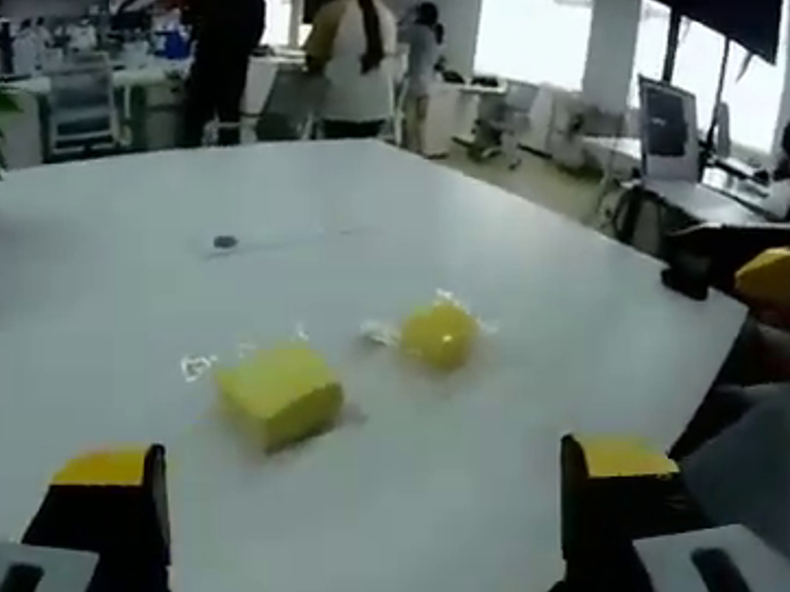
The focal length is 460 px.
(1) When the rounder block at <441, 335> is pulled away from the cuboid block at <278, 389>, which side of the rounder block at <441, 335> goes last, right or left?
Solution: left
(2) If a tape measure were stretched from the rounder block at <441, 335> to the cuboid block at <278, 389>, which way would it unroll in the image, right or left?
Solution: left
